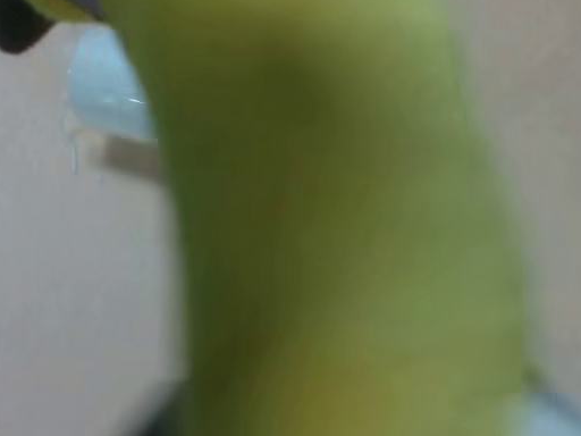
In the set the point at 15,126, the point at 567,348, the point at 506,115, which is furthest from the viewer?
the point at 15,126

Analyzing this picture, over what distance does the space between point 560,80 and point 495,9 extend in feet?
0.158

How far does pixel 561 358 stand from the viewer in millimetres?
283

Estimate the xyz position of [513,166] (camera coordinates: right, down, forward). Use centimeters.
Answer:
(10.1, -2.3, 31.2)

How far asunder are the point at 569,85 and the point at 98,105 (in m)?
0.216

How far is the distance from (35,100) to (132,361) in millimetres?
148

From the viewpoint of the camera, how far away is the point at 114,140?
13.80 inches

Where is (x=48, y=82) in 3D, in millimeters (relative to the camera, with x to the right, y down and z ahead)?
(-126, -70, 367)

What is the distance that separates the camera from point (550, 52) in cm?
32.7

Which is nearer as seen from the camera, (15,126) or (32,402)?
(32,402)

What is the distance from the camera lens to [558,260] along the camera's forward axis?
295 mm

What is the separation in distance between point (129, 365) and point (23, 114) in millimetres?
145

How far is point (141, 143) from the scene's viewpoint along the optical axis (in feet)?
1.141

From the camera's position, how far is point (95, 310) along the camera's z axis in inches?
12.81

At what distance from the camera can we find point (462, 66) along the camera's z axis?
332mm

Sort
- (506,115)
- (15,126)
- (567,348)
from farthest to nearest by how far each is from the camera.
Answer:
1. (15,126)
2. (506,115)
3. (567,348)

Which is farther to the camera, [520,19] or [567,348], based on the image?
[520,19]

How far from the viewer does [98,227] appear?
33.8 centimetres

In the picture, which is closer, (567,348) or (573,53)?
(567,348)

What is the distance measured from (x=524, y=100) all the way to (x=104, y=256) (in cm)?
21.0

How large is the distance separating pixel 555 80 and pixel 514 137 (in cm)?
3.5

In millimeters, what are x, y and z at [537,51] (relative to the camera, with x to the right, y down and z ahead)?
(117, -78, 328)

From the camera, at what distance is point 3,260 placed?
341 mm
